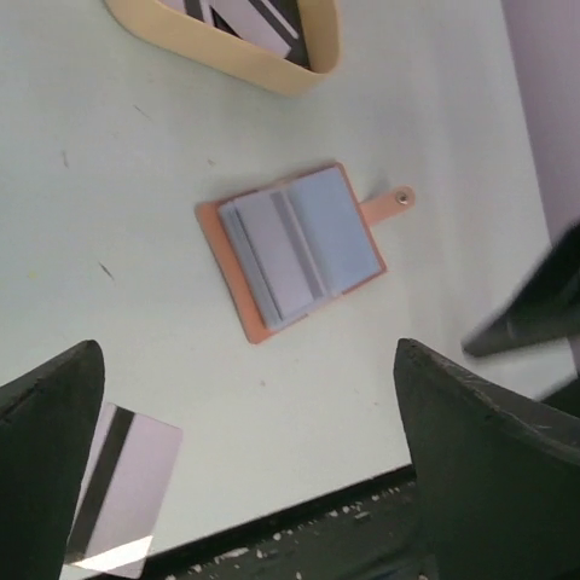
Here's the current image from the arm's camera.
To get my fingers lined up with the oval beige plastic tray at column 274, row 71, which way and how far do I move sideways? Round it. Spell it out.
Answer: Two centimetres right.
